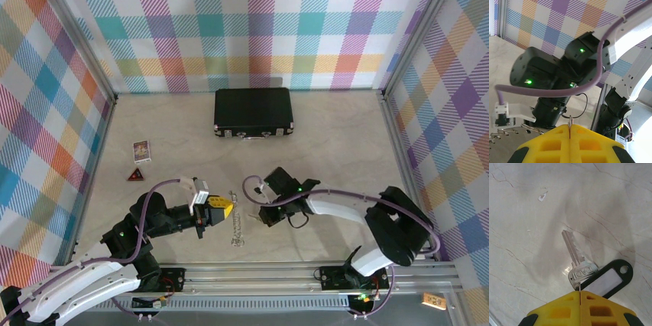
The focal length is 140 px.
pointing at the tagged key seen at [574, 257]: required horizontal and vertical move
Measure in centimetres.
left by 0.5 cm and up by 1.2 cm
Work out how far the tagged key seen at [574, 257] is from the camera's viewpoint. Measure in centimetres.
11.8 cm
